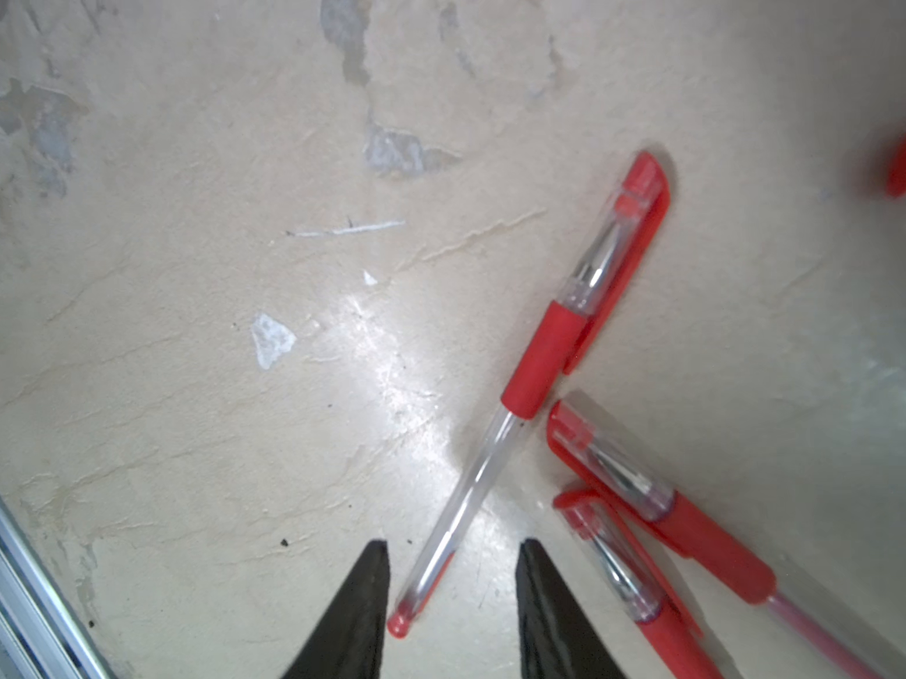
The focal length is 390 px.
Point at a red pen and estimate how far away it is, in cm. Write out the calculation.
Pixel: (652, 607)
Edge pixels: (624, 609), (664, 582)
Size in pixels = √((664 - 624)² + (609 - 582)²) = 48 px
Physical size ≈ 1.3 cm
Distance from the camera = focal length × physical size / size in pixels = 390 × 1.3 / 48 = 10.6 cm
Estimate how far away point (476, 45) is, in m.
0.102
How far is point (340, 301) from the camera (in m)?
0.124
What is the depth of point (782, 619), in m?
0.105
